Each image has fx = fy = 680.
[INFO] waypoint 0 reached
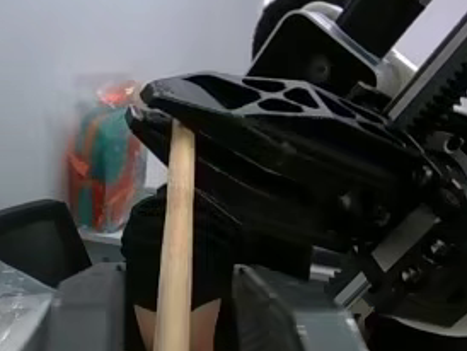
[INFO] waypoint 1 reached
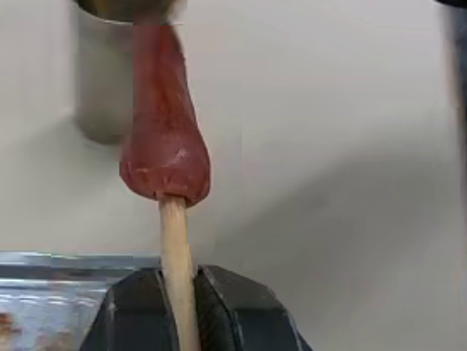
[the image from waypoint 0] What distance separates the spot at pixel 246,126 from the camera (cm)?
Its depth is about 15.0 centimeters.
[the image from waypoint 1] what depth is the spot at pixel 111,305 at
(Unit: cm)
Estimated at 7.6 centimeters.
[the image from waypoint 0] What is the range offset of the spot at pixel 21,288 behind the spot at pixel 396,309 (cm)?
My estimate is 34.3 centimeters.
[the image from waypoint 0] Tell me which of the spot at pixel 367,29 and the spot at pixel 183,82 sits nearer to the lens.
That would be the spot at pixel 183,82.
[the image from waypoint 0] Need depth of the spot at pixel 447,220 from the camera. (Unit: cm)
It's about 17.7 centimeters away.
